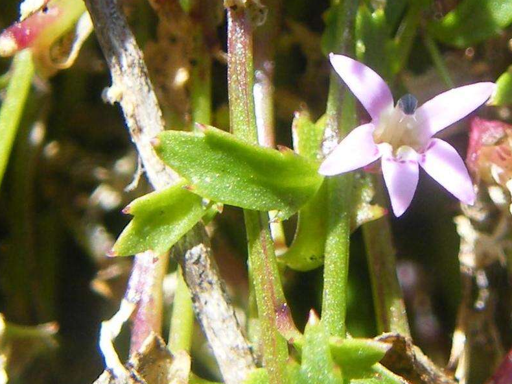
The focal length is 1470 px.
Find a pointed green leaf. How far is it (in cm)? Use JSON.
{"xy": [239, 170], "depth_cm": 8.0}
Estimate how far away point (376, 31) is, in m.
0.09
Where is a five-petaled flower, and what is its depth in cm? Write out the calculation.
Position in the image: (404, 134)
Edge pixels: (331, 64), (473, 181)
Apparent size = √((473 - 331)² + (181 - 64)²) = 184 px
True size ≈ 1.0 cm
Depth = focal length × true size / apparent size = 1470 × 1.0 / 184 = 8.0 cm
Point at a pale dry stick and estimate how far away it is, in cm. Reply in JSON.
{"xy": [100, 2], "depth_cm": 8.7}
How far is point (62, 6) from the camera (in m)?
0.09
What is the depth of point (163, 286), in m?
0.09
